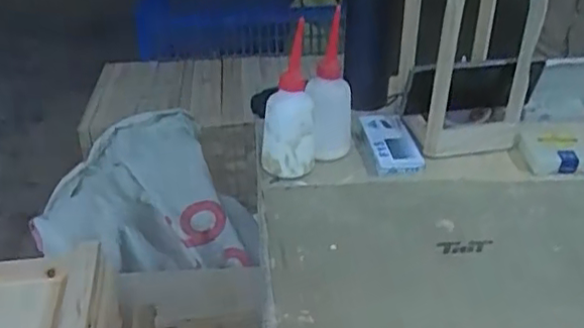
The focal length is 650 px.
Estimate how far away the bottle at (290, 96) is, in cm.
74.3
